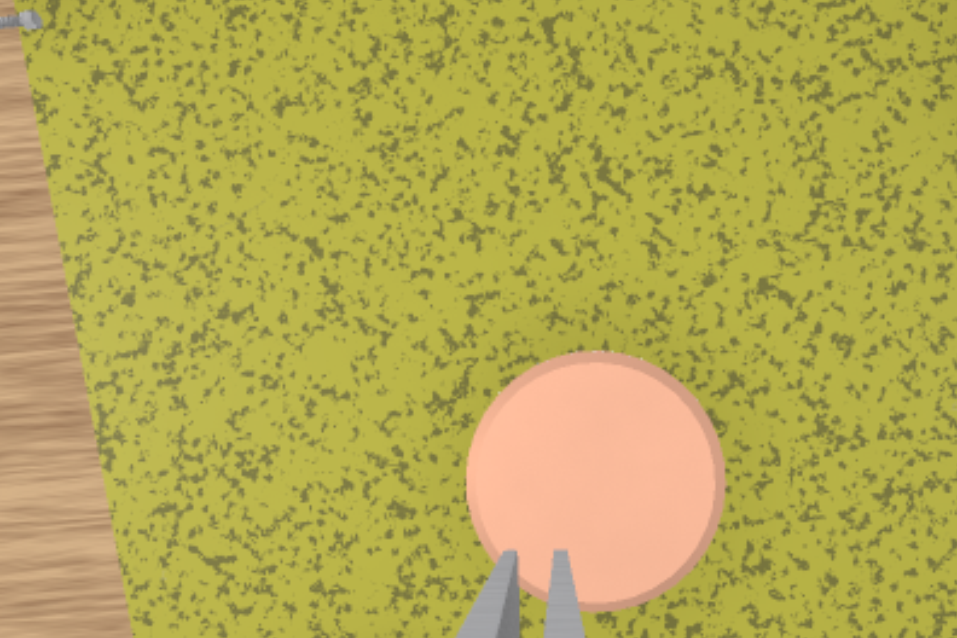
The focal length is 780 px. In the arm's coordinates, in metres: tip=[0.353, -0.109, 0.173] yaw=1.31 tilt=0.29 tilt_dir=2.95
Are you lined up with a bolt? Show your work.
Bolt: at (15, 20)
Going straight down, the gripper lands at: (573, 491)
Offset right in the image ≈ -0.209 m
Offset up in the image ≈ 0.172 m
Image right, in the arm's axes = (cos(yaw), sin(yaw)) = (cos(1.31), sin(1.31)) = (0.258, 0.966)
Image up, in the arm's axes = (-sin(yaw), cos(yaw)) = (-0.966, 0.258)
Move = offset right · image right + offset up · image up = -0.209 · (0.258, 0.966) + 0.172 · (-0.966, 0.258) = (-0.220, -0.158) m
Target = tip + move = (0.353, -0.109) + (-0.220, -0.158) = (0.133, -0.267) m
Distance to move = √((-0.220)² + (-0.158)²) = 0.271 m
Lined up (within 0.02 m)? 0.271 ≥ 0.02, so no
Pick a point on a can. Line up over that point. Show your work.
Can: at (598, 477)
Going straight down, the gripper lands at: (573, 491)
Offset right in the image ≈ 0.008 m
Offset up in the image ≈ 0.004 m
Image right, in the arm's axes = (cos(yaw), sin(yaw)) = (cos(1.31), sin(1.31)) = (0.258, 0.966)
Image up, in the arm's axes = (-sin(yaw), cos(yaw)) = (-0.966, 0.258)
Move = offset right · image right + offset up · image up = 0.008 · (0.258, 0.966) + 0.004 · (-0.966, 0.258) = (-0.002, 0.009) m
Target = tip + move = (0.353, -0.109) + (-0.002, 0.009) = (0.351, -0.100) m
Distance to move = √((-0.002)² + 0.009²) = 0.009 m
Lined up already (within 0.02 m)? 0.009 < 0.02, so yes
